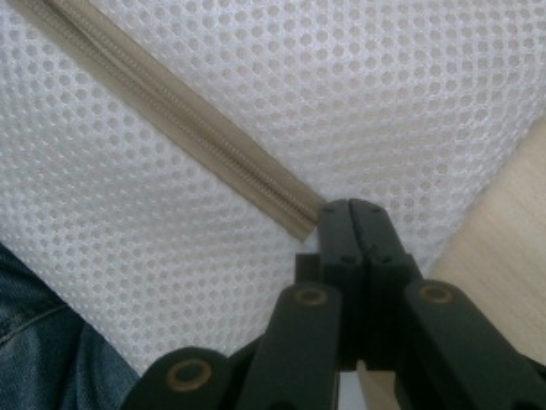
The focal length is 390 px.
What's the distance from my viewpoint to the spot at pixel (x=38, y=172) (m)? 0.109 meters
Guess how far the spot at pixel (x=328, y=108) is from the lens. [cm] 10.8 centimeters
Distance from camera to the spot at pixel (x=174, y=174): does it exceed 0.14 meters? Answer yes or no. no
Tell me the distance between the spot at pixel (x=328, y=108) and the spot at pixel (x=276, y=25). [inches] 1.2 inches
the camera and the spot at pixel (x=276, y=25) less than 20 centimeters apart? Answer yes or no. yes
